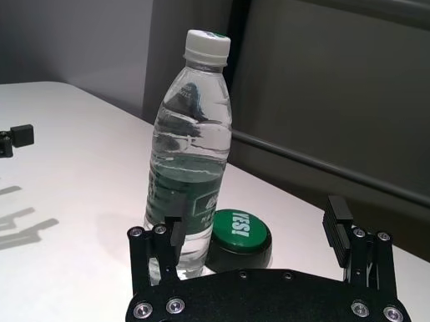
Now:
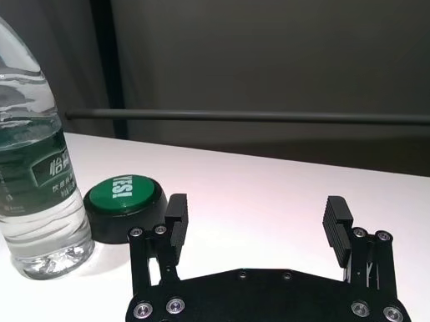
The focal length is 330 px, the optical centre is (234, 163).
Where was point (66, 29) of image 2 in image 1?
hidden
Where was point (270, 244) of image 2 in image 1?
out of view
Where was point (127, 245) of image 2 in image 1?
hidden
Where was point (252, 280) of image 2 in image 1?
on the gripper
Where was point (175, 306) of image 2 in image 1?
on the gripper
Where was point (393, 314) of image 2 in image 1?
on the gripper
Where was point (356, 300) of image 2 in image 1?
on the gripper
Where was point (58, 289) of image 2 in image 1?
hidden
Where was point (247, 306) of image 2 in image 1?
on the gripper
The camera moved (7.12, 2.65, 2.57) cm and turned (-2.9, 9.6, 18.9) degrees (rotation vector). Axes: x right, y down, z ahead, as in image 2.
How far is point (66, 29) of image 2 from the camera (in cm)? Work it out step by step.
Match in image 1: hidden, so can't triangulate
Estimated depth ≈ 69.9 cm
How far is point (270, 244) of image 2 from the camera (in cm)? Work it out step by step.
Match in image 1: out of view, so can't triangulate
Estimated depth ≈ 29.6 cm
